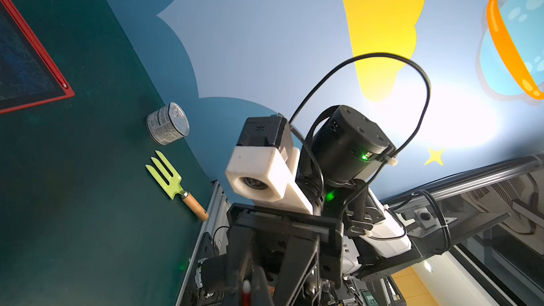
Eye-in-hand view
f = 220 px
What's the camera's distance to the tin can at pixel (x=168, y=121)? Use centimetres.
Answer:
roughly 43.9 cm
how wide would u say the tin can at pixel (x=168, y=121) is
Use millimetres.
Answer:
roughly 85 mm
